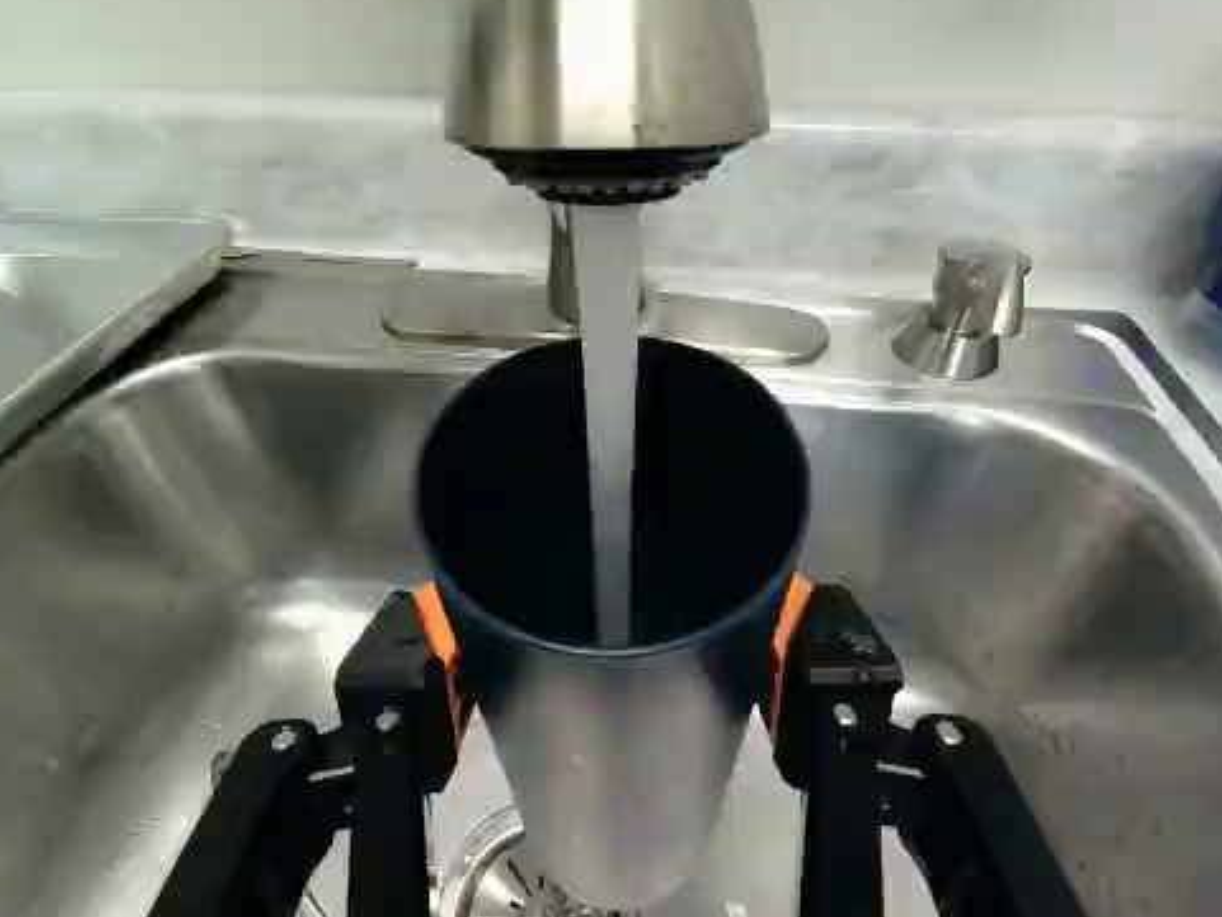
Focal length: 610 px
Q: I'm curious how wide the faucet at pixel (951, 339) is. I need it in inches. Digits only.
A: 1.8
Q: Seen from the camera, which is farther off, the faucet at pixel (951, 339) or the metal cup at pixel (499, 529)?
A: faucet
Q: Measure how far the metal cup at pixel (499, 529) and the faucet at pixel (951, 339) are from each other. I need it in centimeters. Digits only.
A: 28.1
